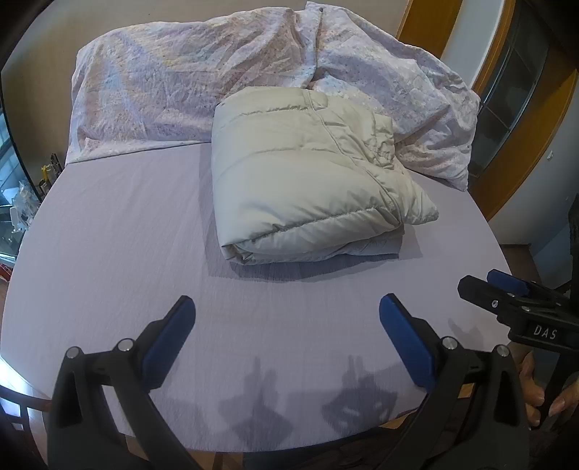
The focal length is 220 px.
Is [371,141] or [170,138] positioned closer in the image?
[371,141]

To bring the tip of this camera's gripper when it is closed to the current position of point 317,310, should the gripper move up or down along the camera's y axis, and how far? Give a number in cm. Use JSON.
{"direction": "down", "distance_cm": 5.5}

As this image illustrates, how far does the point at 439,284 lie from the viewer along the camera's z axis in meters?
0.318

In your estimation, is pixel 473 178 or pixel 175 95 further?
pixel 473 178

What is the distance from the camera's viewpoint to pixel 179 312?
9.2 cm

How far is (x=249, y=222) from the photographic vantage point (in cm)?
21.2

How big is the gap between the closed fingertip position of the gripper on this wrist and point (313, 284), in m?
0.150

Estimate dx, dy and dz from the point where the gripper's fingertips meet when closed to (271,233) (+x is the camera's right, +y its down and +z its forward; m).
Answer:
(-0.016, -0.037, 0.086)

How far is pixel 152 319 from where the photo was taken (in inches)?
8.00

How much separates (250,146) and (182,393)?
0.924 ft

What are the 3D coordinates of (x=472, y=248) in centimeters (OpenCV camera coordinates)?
(44.8, 3.0, 40.3)

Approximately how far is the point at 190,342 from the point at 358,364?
192mm

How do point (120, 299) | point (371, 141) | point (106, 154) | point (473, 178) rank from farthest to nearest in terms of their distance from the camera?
point (473, 178) → point (106, 154) → point (371, 141) → point (120, 299)

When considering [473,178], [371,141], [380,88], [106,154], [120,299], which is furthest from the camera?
[473,178]

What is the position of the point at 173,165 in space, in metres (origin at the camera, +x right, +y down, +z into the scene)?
(-0.211, -0.130, 0.356)

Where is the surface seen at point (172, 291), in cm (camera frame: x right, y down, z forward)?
(-13.6, 6.5, 23.0)

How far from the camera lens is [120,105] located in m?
0.306

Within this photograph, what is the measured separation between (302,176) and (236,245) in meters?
0.097

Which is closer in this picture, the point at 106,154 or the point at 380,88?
the point at 106,154

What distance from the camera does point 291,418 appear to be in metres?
0.173

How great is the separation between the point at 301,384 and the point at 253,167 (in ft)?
0.782

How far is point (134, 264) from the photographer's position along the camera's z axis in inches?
9.25

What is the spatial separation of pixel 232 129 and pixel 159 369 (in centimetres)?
27.7

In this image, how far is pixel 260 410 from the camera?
173mm

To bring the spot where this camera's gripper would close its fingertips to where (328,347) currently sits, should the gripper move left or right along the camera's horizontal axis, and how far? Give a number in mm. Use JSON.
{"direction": "right", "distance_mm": 46}

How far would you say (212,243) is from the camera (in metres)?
0.279

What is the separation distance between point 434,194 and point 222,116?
1.734 ft
